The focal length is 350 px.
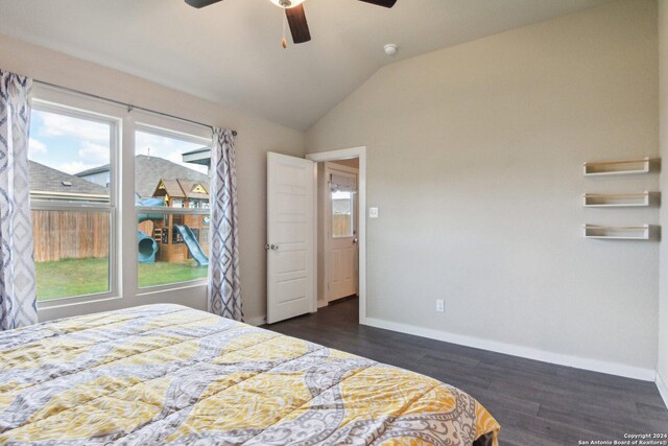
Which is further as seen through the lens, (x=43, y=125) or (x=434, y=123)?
(x=434, y=123)

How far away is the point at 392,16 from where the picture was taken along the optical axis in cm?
301

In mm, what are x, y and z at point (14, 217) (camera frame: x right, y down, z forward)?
(-2116, -35, 2307)

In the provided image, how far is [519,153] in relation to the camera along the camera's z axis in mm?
3174

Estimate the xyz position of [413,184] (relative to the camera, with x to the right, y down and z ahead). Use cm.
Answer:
(86, -42, 377)

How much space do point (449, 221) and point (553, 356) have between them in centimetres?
147

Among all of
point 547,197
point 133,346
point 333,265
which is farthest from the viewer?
point 333,265

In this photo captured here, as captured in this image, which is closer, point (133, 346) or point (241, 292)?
point (133, 346)

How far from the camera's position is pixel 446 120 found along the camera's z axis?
3.56 metres

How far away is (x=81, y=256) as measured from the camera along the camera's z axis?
2740mm

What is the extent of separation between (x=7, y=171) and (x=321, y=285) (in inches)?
142

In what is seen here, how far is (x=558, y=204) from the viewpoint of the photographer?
2.98 m

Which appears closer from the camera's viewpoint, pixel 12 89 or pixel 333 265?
pixel 12 89

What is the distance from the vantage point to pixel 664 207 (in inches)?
97.6

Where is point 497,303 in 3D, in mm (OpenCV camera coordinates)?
(1534, 755, 3275)

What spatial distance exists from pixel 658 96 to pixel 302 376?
3278 mm

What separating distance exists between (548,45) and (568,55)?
192mm

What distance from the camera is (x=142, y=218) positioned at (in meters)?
3.12

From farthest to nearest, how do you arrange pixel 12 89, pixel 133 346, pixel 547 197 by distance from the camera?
pixel 547 197 > pixel 12 89 > pixel 133 346

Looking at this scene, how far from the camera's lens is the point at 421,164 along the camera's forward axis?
373cm

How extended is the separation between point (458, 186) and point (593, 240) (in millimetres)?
1196

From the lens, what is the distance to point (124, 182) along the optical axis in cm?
292

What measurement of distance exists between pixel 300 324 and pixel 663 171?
11.7ft
